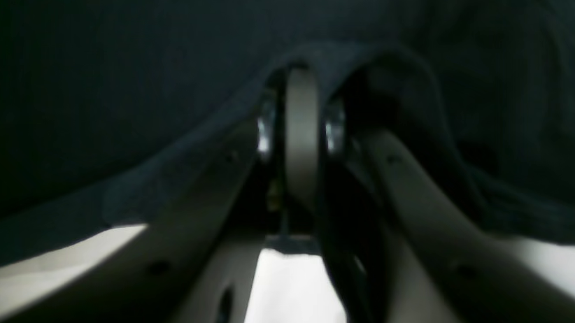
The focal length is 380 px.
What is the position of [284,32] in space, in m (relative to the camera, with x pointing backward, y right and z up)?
(-0.211, -0.002, 0.073)

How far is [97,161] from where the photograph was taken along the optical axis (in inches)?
12.45

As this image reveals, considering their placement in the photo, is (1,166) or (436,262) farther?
(1,166)

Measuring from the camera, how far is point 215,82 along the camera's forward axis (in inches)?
9.51

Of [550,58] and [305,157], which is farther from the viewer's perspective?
[550,58]

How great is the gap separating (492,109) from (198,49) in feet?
0.586

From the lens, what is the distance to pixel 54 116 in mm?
348

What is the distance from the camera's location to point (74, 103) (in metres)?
0.329

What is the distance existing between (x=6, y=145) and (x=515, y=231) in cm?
45.7

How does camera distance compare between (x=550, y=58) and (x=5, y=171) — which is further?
(x=5, y=171)

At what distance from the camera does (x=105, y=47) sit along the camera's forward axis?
301mm

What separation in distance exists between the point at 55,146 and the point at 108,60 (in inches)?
4.13

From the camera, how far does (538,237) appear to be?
0.145 meters

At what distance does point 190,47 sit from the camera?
9.86 inches

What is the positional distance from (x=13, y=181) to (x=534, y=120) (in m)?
0.452

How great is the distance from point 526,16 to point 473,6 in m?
0.021

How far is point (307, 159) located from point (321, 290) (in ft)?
0.501

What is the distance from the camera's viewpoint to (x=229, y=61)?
0.234 m

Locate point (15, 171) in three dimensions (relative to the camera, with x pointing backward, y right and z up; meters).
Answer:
(-0.398, -0.269, -0.009)

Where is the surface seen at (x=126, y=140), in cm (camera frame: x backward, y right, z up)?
(-29.3, -12.0, 1.7)

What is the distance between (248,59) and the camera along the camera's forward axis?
22.6cm

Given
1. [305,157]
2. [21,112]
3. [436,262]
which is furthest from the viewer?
[21,112]

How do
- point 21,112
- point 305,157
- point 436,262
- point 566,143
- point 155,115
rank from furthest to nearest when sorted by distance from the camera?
point 21,112 → point 155,115 → point 566,143 → point 305,157 → point 436,262
